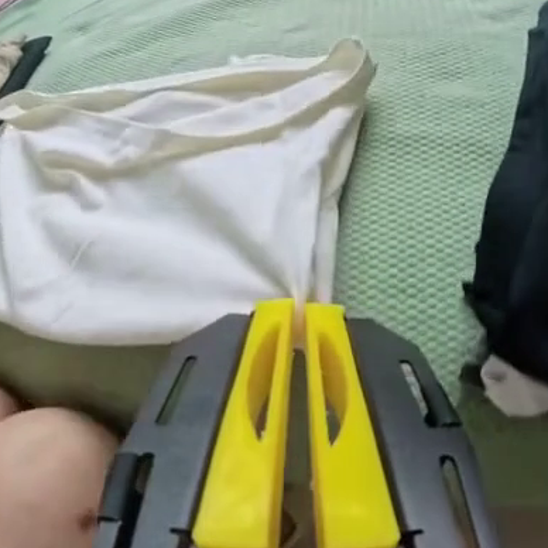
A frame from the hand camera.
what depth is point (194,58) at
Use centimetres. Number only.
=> 41.6
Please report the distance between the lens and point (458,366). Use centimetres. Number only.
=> 21.7
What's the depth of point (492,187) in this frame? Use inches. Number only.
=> 8.2
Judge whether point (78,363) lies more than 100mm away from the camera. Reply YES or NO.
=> YES
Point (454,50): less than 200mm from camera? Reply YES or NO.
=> NO
